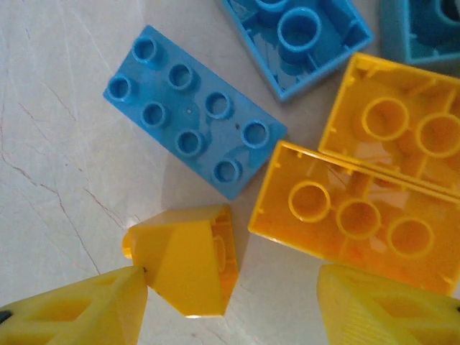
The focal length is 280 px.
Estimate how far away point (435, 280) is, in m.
0.09
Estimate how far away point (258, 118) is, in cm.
9.4
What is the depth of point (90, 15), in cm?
12.4
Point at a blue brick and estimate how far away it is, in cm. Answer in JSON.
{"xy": [206, 123], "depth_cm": 9.6}
